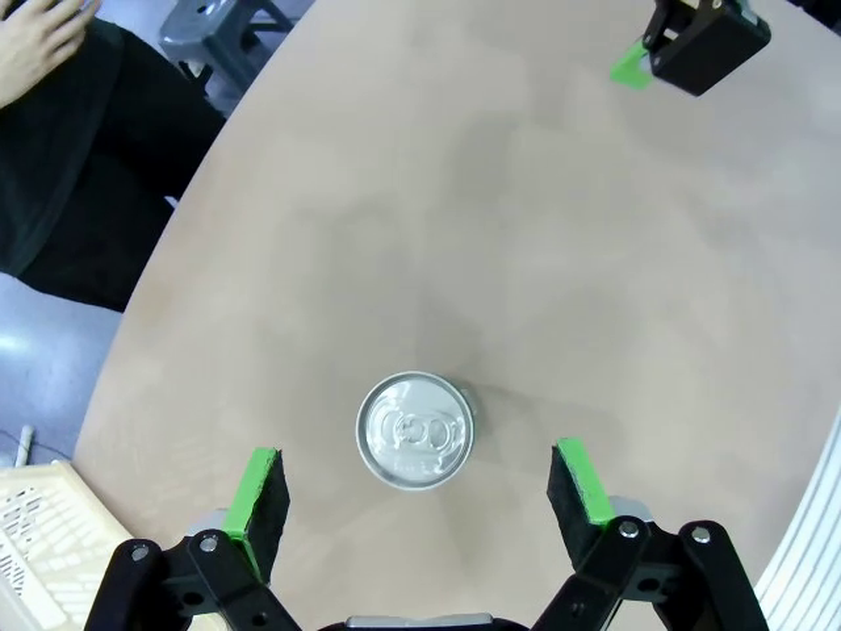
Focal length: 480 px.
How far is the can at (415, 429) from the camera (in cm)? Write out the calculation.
True size ~ 5.3 cm
Edge pixels: (415, 371), (415, 489)
Size in the image = 489 - 371 = 118 px
Distance from the camera = focal length * true size / size in the image = 480 * 5.3 / 118 = 21.6 cm
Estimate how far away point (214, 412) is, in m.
0.363
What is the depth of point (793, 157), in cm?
30.5
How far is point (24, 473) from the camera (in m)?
0.323
